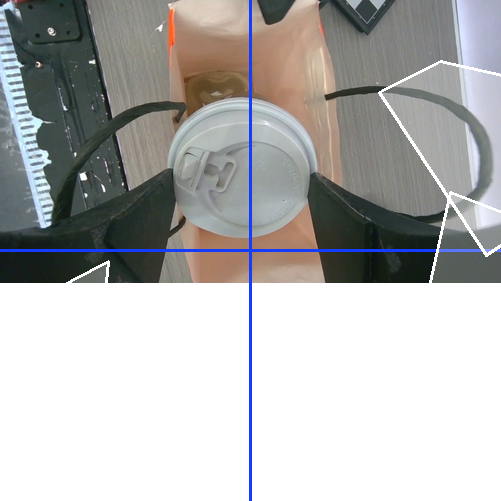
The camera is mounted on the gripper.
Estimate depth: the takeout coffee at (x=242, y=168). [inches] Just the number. 5.4
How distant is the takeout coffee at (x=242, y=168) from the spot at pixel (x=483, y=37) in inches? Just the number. 26.1
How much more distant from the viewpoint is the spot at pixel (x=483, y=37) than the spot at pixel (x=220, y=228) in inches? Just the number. 14.5
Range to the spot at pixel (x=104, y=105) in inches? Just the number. 15.7
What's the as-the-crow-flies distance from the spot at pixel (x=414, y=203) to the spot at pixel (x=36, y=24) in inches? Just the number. 29.5
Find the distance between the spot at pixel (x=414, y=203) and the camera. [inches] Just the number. 21.3
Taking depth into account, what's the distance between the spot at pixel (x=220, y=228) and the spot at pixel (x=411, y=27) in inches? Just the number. 23.1
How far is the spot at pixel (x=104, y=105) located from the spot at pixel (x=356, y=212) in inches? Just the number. 16.4
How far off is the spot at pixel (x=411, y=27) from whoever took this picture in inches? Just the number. 20.4
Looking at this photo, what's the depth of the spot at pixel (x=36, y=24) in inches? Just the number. 14.4
